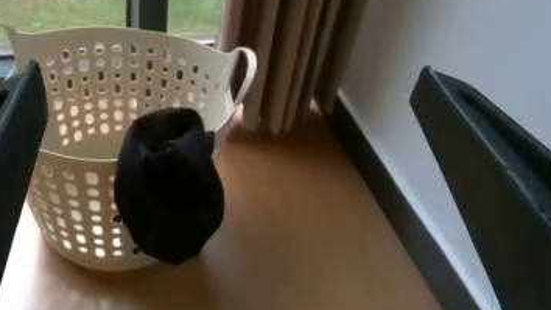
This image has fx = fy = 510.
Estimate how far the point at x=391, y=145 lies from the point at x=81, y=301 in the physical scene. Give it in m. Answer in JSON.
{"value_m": 0.689}
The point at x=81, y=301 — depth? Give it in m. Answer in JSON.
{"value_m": 0.868}
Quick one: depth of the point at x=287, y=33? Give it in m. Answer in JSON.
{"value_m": 1.025}
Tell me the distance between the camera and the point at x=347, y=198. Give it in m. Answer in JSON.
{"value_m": 1.178}
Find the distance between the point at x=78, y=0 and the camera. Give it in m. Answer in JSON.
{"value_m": 1.187}
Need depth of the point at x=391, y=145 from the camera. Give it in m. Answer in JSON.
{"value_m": 1.115}
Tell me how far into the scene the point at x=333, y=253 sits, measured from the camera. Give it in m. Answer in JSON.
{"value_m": 1.072}
